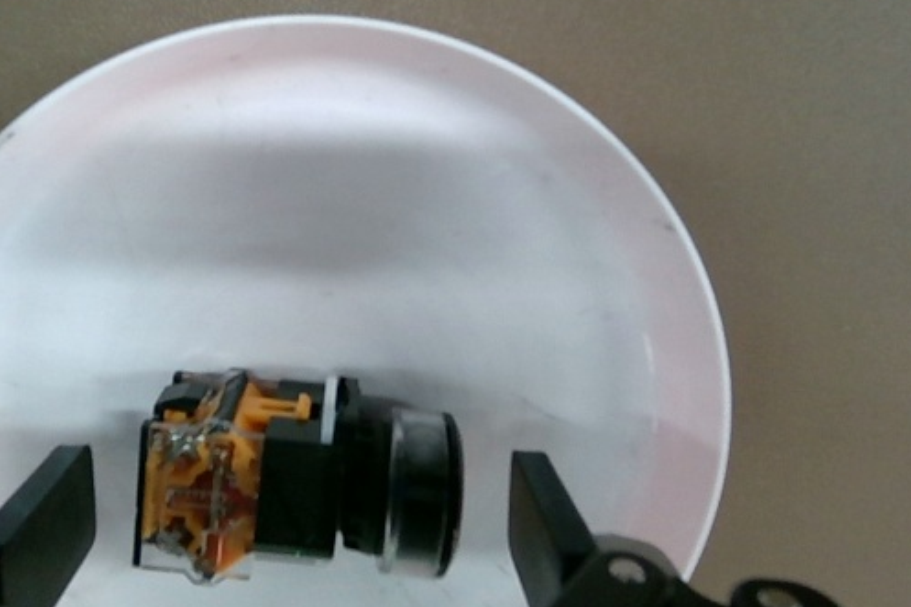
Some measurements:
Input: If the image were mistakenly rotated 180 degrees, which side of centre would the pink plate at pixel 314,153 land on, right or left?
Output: Right.
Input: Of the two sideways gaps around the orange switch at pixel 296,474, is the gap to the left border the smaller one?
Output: Yes.
